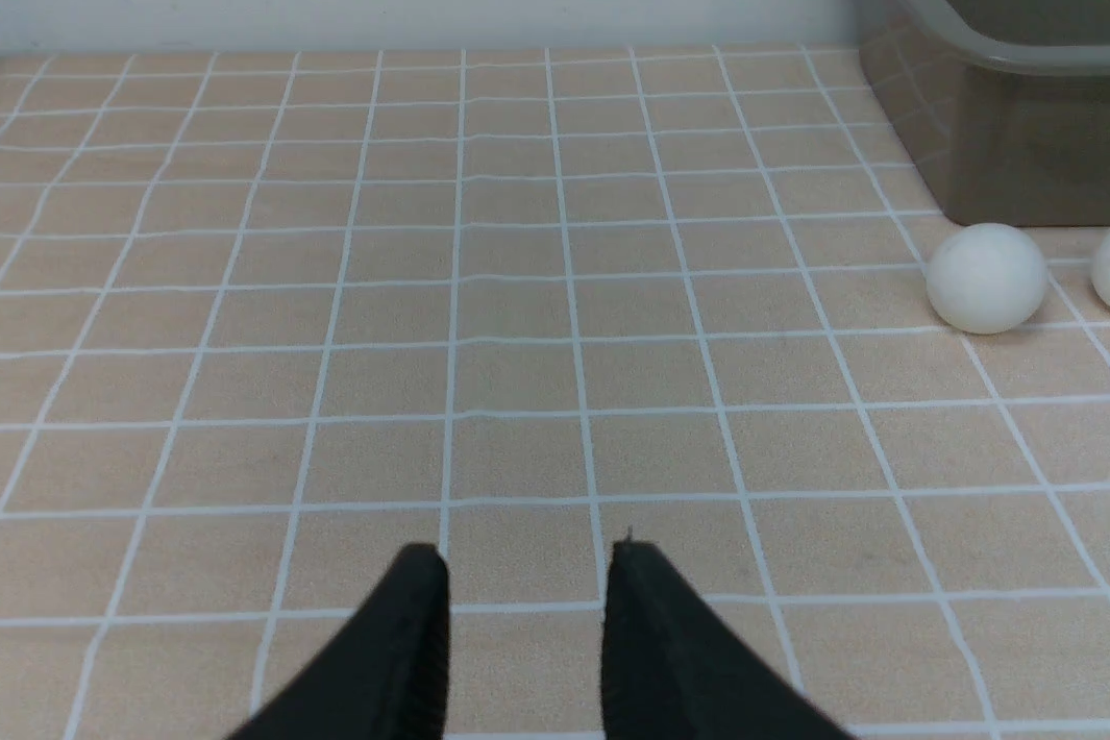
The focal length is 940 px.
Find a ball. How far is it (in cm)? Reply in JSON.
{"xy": [987, 274], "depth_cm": 33.7}
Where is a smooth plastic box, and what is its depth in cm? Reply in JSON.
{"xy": [1019, 74], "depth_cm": 34.0}
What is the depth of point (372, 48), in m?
0.563
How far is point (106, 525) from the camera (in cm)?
29.7
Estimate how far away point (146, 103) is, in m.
0.503
